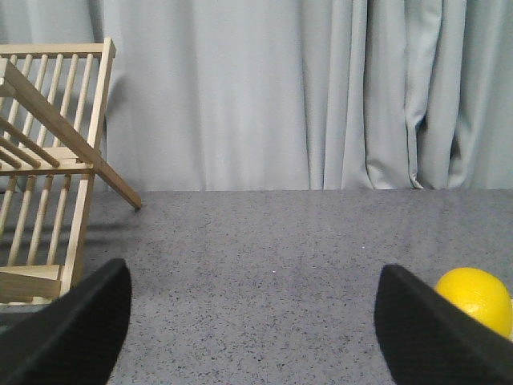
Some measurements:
fingertip plane to the wooden dish rack near (x=48, y=168) = 350 mm
the wooden dish rack near (x=48, y=168) left-right offset = 241 mm to the left
